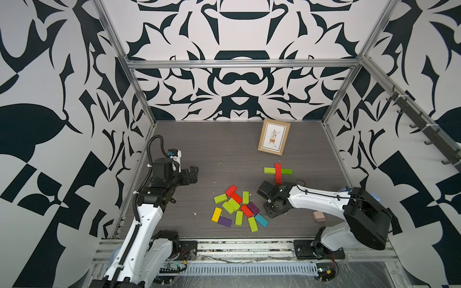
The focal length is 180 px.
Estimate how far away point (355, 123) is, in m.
0.983
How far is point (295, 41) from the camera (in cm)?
87.8
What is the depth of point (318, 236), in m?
0.672
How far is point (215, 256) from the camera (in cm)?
74.3
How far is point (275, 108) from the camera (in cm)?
119.2
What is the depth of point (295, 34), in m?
0.850
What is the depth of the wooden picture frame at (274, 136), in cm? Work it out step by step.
Edge pixels: (270, 152), (277, 120)
Physical span: about 19.3 cm
Apparent span = sqrt((277 - 270)^2 + (152 - 120)^2) = 33 px
Depth = focal length * physical span / apparent span = 180 * 19.3 / 33 = 105.3 cm
